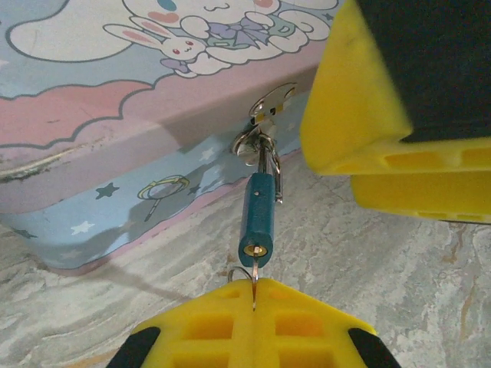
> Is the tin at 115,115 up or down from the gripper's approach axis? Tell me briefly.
It's up.
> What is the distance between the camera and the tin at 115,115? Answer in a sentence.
By my estimate, the tin at 115,115 is 7.7 cm from the camera.
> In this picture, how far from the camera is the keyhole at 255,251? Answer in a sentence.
The range from the camera to the keyhole at 255,251 is 9.5 cm.
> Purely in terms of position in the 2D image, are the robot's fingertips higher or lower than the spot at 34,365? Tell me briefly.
In the 2D image, the robot's fingertips appear higher than the spot at 34,365.
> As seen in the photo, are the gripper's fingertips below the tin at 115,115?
Yes.
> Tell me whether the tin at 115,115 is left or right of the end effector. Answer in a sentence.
The lateral correction needed for the tin at 115,115 is to the left.
